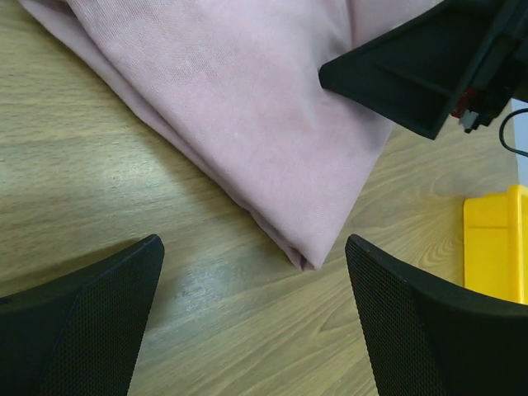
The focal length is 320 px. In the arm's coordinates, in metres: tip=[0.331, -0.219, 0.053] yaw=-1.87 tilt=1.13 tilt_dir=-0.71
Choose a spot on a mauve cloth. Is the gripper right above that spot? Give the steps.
Mauve cloth: pixel (217, 73)
Spot straight below the gripper: (211, 241)
Gap right in the image ≈ -0.011 m
Gap up in the image ≈ 0.084 m
Image right, in the arm's axes = (cos(yaw), sin(yaw)) = (cos(-1.87), sin(-1.87)) = (-0.295, -0.956)
Image up, in the arm's axes = (-sin(yaw), cos(yaw)) = (0.956, -0.295)
Move = gap right × image right + gap up × image up = -0.011 × (-0.295, -0.956) + 0.084 × (0.956, -0.295) = (0.084, -0.014) m
Goal = tip + move = (0.331, -0.219) + (0.084, -0.014) = (0.415, -0.233) m
Distance to move = √(0.084² + (-0.014)²) = 0.085 m
Lined up (within 0.02 m)? 0.085 ≥ 0.02, so no
